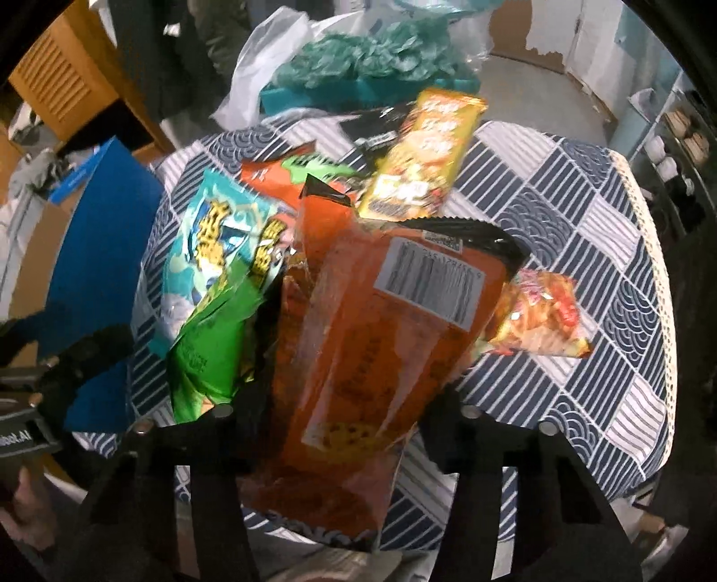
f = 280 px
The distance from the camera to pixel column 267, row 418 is 8.1 centimeters.
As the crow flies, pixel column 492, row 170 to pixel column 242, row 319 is 26.1 centimeters.
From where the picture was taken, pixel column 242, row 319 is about 12.0 centimeters away.
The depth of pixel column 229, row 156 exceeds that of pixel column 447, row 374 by 19.4 centimeters.
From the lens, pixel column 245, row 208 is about 17.6 centimeters away.
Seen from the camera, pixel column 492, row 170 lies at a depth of 23.2 centimeters.
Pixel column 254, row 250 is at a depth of 17.7 centimeters.
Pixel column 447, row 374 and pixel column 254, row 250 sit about 14.7 centimeters from each other.
